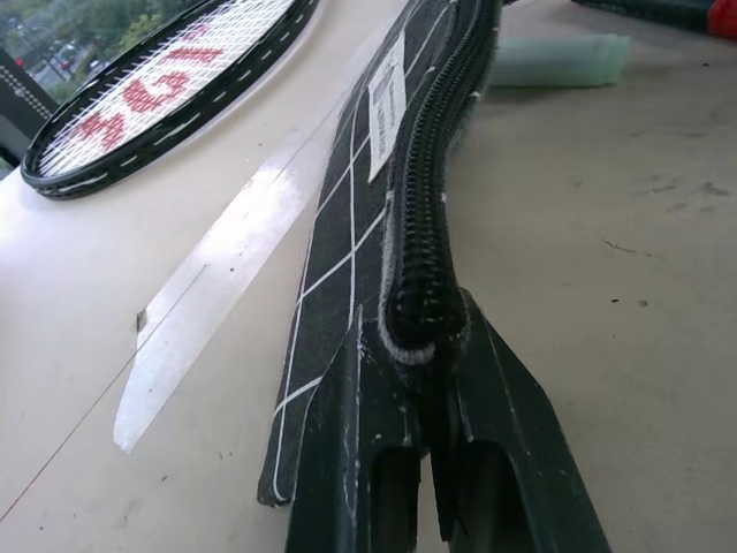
Distance from camera: which is greater, the spot at pixel x=285, y=356 or the spot at pixel x=455, y=342?

the spot at pixel x=285, y=356

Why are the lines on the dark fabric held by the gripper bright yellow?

The lines on the dark fabric are white, not yellow.

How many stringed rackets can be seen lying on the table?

There is one stringed racket in view.

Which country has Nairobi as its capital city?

Nairobi is the capital of Kenya.

In this picture, how far from the camera is the spot @ x=560, y=61 (centimetres)?

20.9 centimeters

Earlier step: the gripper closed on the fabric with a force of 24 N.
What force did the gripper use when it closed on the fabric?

The gripper closed with a force of 24 N.

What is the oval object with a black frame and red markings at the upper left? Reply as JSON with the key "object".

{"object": "racket"}

Could you tell me how far apart the spot at pixel x=682, y=113 and the spot @ x=560, y=61 really are (centimetres)?

5.9 centimeters

